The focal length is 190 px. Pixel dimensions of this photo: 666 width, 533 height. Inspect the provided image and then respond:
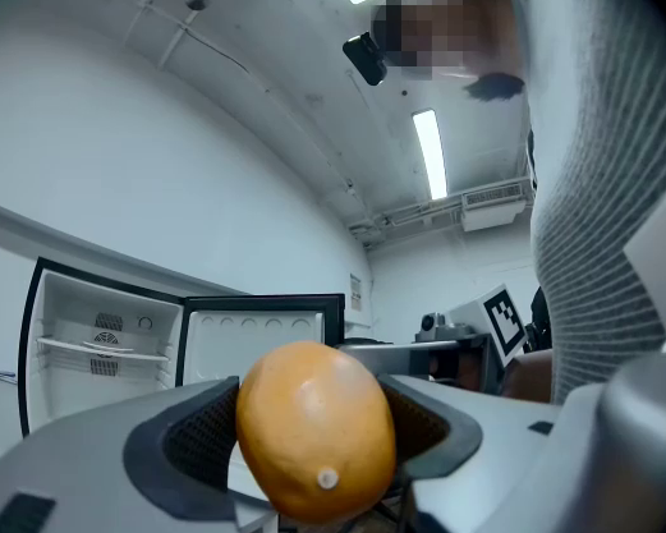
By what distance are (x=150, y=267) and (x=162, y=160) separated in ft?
2.709

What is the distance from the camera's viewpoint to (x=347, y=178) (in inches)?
98.49

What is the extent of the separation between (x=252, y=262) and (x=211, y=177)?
2.725 ft

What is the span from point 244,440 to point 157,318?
2.420 feet

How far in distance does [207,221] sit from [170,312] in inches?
42.52

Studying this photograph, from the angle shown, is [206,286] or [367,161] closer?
[206,286]

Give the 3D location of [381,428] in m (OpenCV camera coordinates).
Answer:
(0.024, 0.071, 0.069)

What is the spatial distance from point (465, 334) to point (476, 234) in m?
3.934

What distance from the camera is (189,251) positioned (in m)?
1.119

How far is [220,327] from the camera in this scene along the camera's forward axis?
391 mm

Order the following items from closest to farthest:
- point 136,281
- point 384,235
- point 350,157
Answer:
point 136,281 < point 350,157 < point 384,235

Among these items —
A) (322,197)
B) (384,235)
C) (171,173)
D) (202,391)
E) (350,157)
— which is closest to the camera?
(202,391)

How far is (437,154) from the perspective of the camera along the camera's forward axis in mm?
1848

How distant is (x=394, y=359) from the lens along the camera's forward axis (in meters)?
0.132

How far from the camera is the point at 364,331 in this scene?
311.8 centimetres

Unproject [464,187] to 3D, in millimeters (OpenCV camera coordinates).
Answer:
(2143, -1290, 2776)

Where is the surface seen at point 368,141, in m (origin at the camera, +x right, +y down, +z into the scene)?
(0.483, -1.590, 2.247)

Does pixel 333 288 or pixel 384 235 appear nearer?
pixel 333 288

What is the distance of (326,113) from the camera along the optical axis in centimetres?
192.7

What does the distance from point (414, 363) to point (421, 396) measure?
0.068 m

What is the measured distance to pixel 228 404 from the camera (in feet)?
0.238

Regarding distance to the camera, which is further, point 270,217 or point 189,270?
point 270,217

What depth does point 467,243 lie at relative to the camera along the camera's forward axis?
3171 mm
